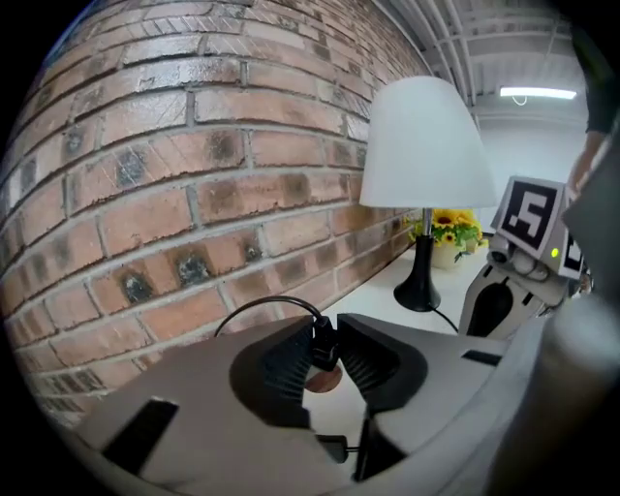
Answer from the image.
**Along the viewing direction, how far away is the small black plug at pixel 321,342 (mm)? Roughly is fine. Digits only.**
96

**Find which of the spot at 413,157 and the spot at 240,246 lies farther from the camera.**
spot at 240,246

**Estimate the camera's range to the spot at 428,327. Use mm. Roughly is fine. Digits only.**
184

**Camera distance of the spot at 369,212 (mm)? Roughly is fine. Digits only.**
312

**How far would I have to move to get from the small black plug at pixel 321,342 to the spot at 413,157 in a straight line (mm)? Roughly is fine. Digits only.**
192

**Measured from the camera, is the spot at 396,138 farther than the spot at 437,303? (yes/no)**
no

**Depth to the spot at 432,199, please. Use mm. Roughly is fine. Digits only.**
118

